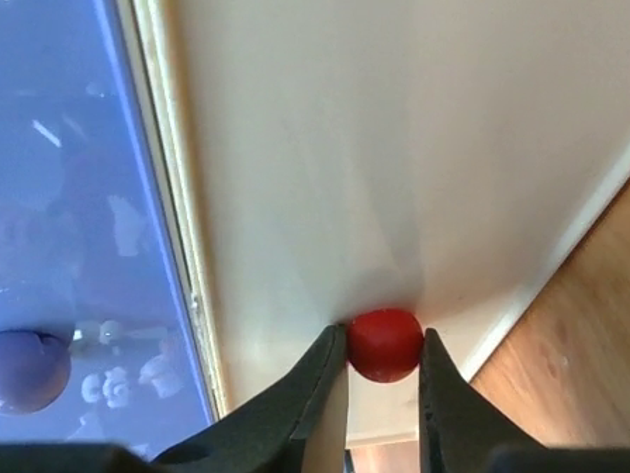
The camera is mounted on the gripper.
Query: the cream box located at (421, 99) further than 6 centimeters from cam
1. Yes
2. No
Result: 1
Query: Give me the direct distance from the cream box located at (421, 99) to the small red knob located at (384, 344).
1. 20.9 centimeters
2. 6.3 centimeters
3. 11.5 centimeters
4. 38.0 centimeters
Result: 2
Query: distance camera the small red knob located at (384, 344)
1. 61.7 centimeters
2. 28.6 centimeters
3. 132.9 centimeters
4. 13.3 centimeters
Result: 4
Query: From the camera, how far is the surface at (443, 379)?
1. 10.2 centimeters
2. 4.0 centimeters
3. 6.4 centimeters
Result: 1
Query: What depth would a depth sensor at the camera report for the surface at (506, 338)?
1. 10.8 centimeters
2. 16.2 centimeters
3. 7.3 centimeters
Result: 2
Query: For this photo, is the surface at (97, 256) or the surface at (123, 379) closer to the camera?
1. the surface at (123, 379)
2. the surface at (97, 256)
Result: 2
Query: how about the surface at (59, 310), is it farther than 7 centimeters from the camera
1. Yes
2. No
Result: 1
